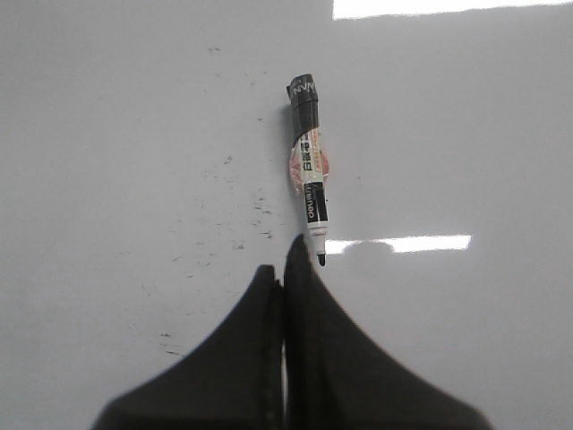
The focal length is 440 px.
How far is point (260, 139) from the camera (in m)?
0.34
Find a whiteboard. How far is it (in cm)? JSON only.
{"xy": [117, 134], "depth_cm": 34.3}
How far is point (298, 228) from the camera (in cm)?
33.1
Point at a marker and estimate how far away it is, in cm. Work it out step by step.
Pixel: (306, 171)
Edge pixels: (306, 74), (311, 234)
Size in the image = √((311 − 306)² + (234 − 74)²) = 160 px
True size ≈ 11.6 cm
Depth = focal length × true size / size in the image = 440 × 11.6 / 160 = 31.9 cm
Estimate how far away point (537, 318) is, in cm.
31.8
